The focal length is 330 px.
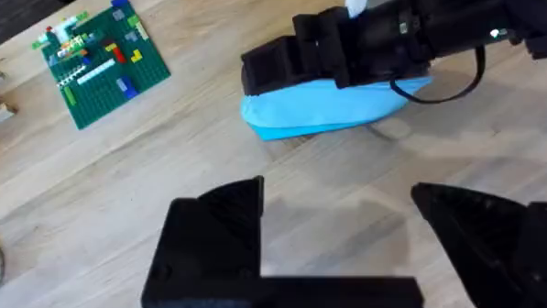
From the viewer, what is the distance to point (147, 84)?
1.635 feet

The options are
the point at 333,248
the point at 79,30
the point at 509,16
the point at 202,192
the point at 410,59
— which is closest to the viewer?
the point at 509,16

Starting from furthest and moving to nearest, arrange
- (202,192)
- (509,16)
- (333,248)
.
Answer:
(202,192) > (333,248) > (509,16)

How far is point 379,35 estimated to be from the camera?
0.27m

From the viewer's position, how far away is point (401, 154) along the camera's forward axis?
44.9 centimetres

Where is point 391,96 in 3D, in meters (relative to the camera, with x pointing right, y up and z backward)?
(0.137, 0.066, -0.393)

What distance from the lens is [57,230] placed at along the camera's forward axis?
1.522ft

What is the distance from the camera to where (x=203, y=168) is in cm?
46.6

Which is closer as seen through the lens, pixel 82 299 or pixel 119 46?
pixel 82 299

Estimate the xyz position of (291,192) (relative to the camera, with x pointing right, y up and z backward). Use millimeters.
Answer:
(24, -51, -449)

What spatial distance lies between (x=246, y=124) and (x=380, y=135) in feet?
0.60

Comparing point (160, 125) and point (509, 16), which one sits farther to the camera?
point (160, 125)

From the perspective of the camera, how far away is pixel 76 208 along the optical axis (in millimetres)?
469

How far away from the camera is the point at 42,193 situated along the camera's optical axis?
0.48 metres

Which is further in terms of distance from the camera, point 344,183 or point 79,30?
point 79,30

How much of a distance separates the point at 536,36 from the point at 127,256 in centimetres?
48.5

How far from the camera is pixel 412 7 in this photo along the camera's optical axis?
0.26 metres

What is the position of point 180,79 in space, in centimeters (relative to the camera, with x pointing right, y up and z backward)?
(-14.0, 11.2, -50.0)

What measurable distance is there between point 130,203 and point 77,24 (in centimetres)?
27.8

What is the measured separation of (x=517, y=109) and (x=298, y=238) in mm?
334

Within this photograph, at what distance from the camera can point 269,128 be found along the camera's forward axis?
1.450ft

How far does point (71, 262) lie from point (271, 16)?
457 mm

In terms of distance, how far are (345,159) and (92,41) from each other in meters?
0.41
